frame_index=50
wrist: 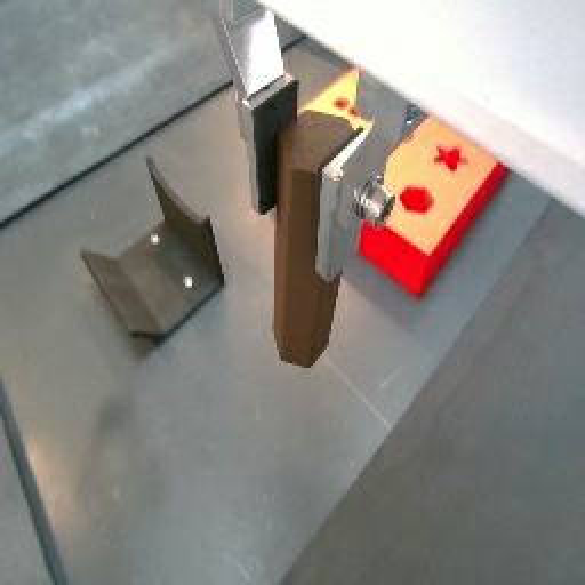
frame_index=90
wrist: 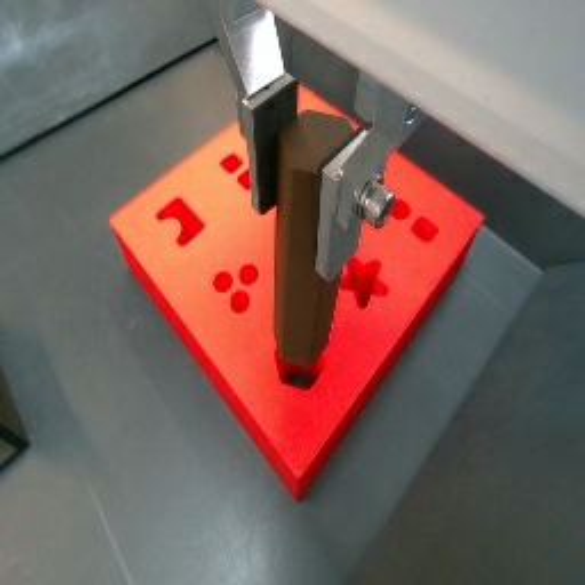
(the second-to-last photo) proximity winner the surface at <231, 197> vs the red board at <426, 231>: The red board at <426, 231>
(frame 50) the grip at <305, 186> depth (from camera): 5.0 inches
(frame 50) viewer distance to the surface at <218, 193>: 18.9 inches
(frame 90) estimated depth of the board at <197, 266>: 11.1 inches
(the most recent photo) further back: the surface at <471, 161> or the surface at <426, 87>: The surface at <471, 161>
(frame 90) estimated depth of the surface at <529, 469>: 8.0 inches
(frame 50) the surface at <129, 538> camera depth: 10.9 inches
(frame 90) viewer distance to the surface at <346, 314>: 10.2 inches
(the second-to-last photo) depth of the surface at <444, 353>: 13.1 inches
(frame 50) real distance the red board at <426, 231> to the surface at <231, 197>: 9.8 inches
